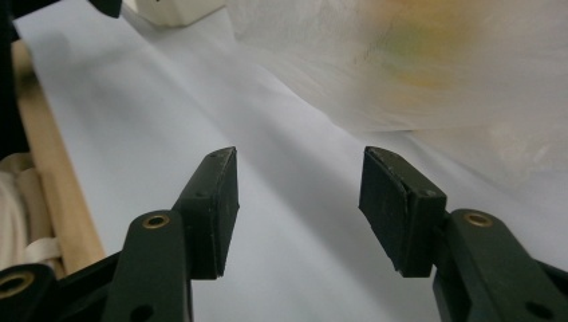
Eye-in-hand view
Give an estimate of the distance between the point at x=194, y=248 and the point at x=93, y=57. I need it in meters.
Approximately 0.414m.

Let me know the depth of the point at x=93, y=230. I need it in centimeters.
Looks like 22.6cm.

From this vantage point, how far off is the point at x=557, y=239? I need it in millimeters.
Around 161mm.

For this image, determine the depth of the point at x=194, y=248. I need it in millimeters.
The camera is 74mm from the point at x=194, y=248.

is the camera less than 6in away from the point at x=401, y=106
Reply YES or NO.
NO.

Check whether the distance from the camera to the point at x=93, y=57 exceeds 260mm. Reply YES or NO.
YES.

